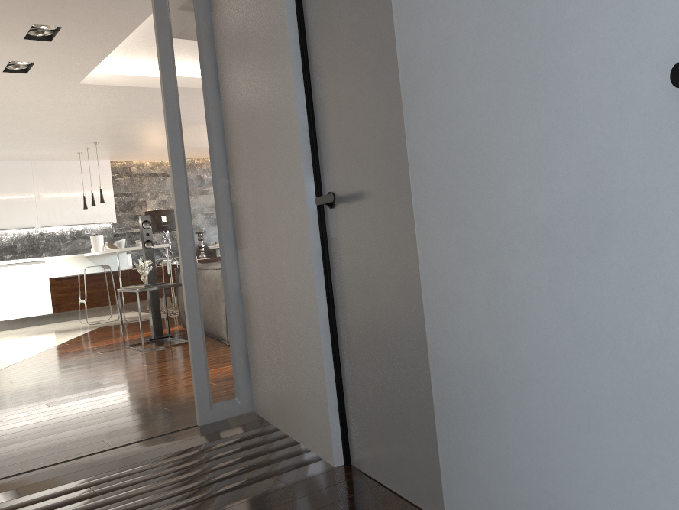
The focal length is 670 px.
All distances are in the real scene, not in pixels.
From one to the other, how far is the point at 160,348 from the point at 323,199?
4.48 meters

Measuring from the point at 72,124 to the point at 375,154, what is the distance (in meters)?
7.22

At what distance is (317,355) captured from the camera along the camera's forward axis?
2532 mm

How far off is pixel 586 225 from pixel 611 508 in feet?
1.33

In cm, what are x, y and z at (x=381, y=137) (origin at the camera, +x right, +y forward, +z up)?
(13, 198, 35)

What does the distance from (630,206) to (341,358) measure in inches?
67.9

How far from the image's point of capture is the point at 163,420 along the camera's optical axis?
3575 millimetres

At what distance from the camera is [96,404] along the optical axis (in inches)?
165

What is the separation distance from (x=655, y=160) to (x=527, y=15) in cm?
33

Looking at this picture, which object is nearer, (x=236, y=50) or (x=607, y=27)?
(x=607, y=27)

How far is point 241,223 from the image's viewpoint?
333 centimetres

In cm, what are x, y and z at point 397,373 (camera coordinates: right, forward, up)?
(18, 205, -36)

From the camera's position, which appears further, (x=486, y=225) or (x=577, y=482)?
(x=486, y=225)

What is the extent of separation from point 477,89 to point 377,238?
1.00 m

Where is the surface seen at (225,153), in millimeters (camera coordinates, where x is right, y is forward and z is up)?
(-568, 3475, 515)

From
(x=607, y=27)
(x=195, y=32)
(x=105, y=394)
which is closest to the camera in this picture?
(x=607, y=27)

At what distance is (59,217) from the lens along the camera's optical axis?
11.1 m

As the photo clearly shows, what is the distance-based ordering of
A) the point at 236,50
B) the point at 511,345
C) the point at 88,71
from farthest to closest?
1. the point at 88,71
2. the point at 236,50
3. the point at 511,345

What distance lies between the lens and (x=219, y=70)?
3.42m

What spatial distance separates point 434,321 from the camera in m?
1.33

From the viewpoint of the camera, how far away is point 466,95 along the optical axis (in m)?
1.15

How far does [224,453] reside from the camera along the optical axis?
2.85 m

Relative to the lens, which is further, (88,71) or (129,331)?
(129,331)
